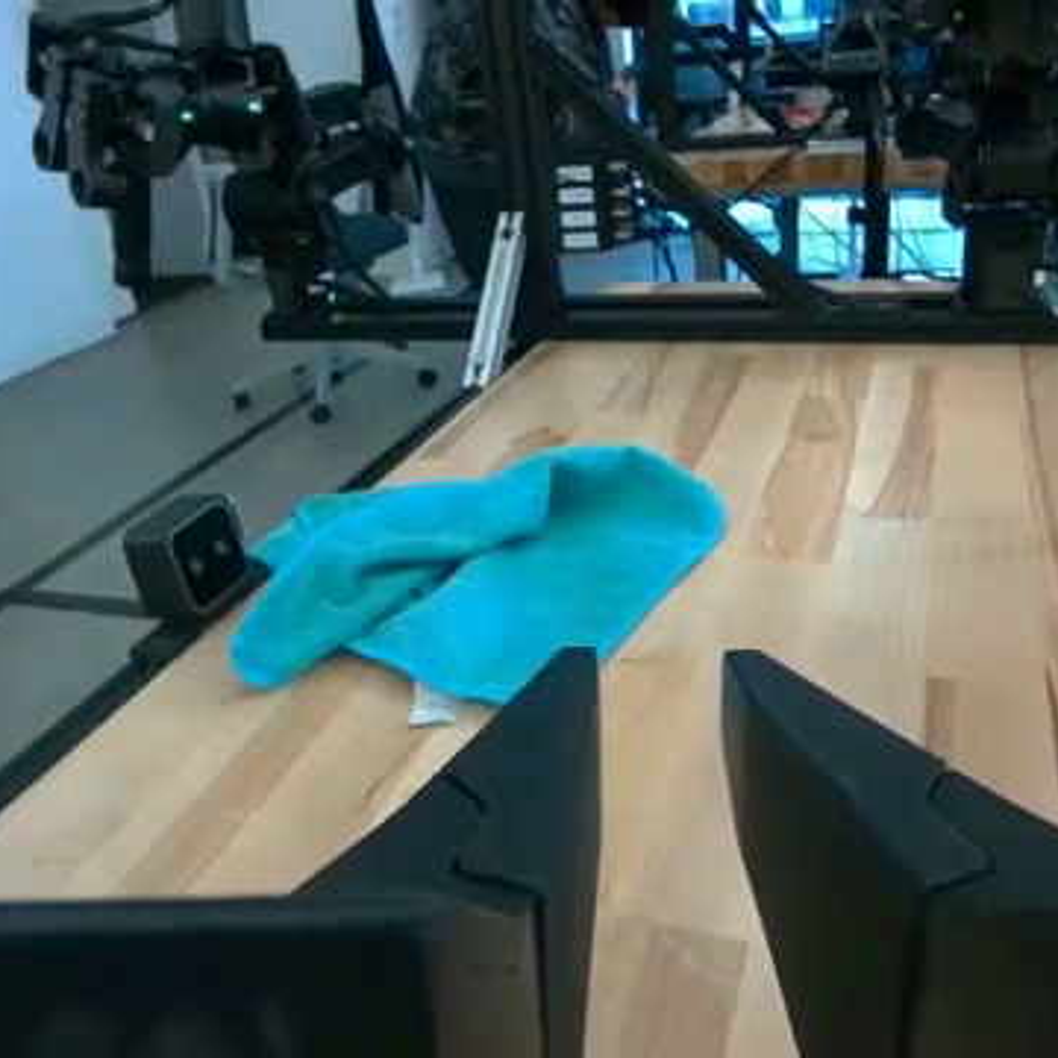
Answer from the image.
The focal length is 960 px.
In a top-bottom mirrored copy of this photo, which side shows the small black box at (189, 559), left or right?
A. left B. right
A. left
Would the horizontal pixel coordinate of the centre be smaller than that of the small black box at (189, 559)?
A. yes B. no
B. no
